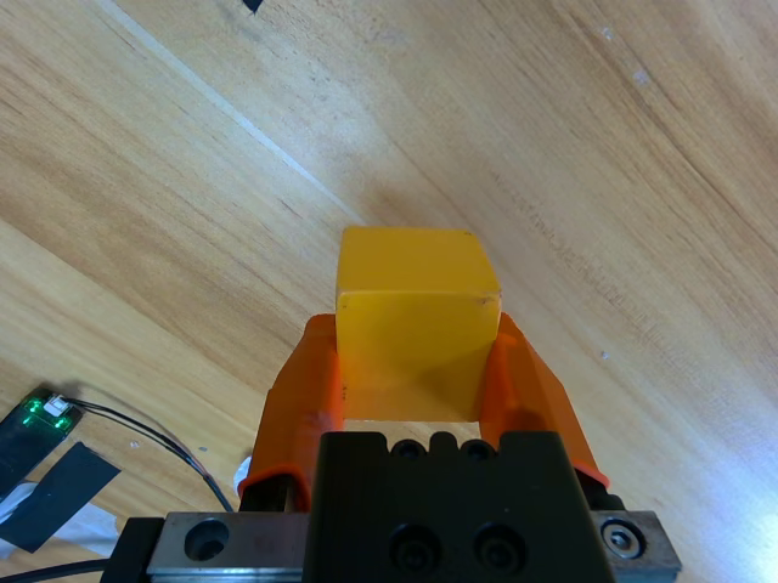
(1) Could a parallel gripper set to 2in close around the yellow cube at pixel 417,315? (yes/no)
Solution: Yes.
